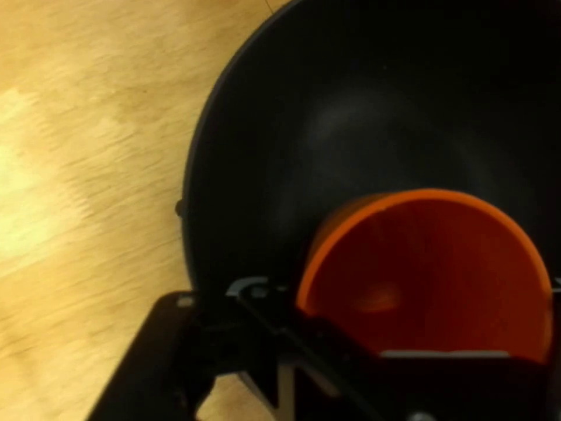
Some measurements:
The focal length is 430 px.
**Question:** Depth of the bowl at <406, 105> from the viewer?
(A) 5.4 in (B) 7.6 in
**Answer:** (B)

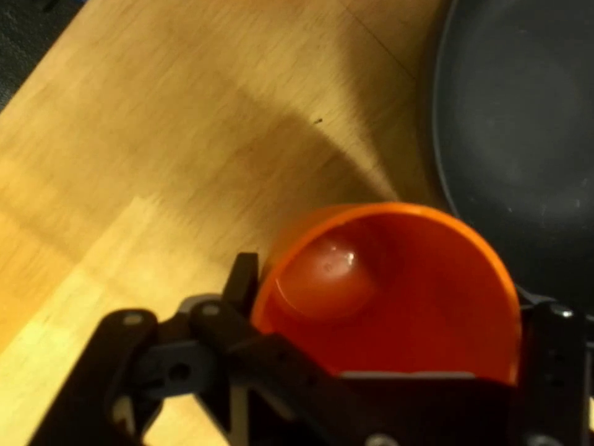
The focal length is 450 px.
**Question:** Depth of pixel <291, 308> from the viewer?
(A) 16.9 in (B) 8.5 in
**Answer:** (B)

